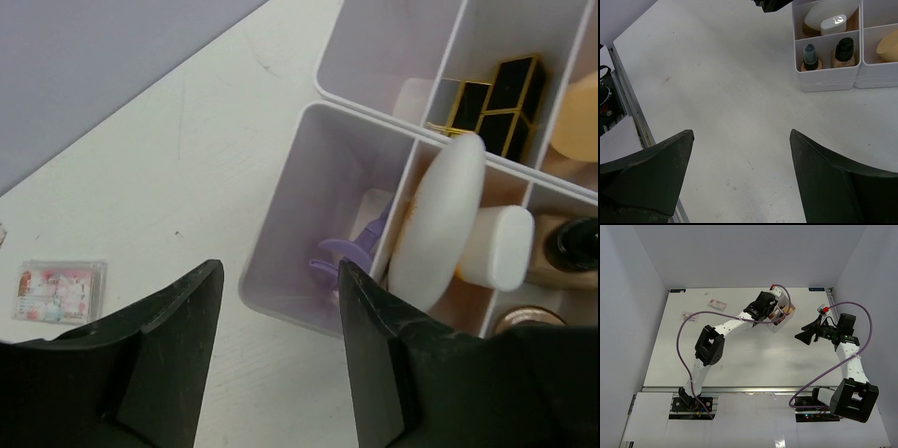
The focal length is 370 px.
Query: Relative to the hand, does the white sponge at x=437, y=220 fall on the left or right?
Result: Right
Query: if the hand moves 0.7 inches straight ahead, does it still fall short of the box at x=281, y=210
Result: Yes
Query: At what distance from the camera does the white sponge at x=437, y=220 appear? Spell it out.
Result: Five inches
